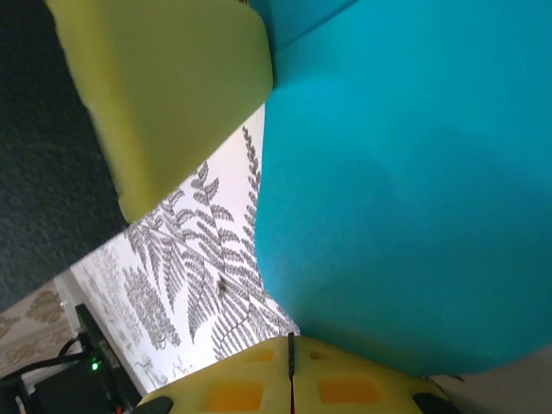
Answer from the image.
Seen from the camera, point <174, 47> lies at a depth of forty-nine millimetres.
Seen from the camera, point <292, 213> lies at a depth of eighty-one millimetres.
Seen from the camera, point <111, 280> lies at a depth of two hundred sixty-one millimetres.
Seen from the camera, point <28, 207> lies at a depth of forty-five millimetres.
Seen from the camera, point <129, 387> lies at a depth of three hundred thirty-four millimetres.
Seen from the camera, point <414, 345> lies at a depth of sixty-five millimetres.
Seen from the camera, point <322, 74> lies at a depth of sixty-three millimetres.
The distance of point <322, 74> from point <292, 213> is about thirty millimetres.
